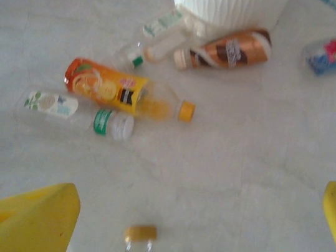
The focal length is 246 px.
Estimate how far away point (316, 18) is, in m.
0.509
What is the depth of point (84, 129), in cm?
39.0
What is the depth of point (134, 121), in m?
0.397
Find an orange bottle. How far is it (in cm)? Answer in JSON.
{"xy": [115, 89], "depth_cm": 35.8}
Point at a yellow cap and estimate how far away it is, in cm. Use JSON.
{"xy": [140, 234], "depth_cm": 30.1}
